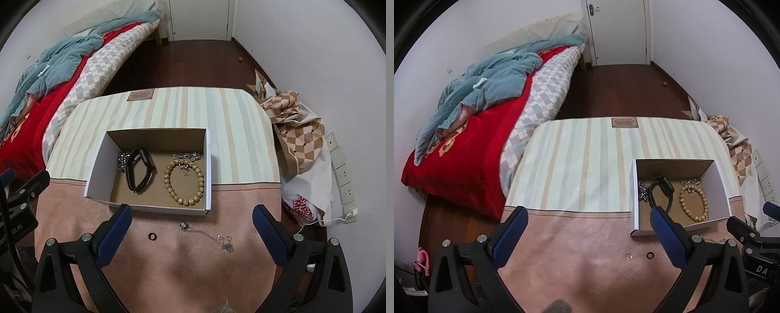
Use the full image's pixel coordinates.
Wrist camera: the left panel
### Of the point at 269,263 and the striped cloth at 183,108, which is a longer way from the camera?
That's the striped cloth at 183,108.

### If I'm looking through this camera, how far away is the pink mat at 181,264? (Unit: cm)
It's 19.7cm away.

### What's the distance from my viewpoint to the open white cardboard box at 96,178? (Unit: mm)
The open white cardboard box at 96,178 sits about 205mm away.

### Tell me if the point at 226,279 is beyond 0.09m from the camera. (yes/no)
yes

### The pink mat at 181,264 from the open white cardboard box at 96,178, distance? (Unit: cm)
Looks like 19.5cm.

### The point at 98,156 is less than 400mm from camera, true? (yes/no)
yes

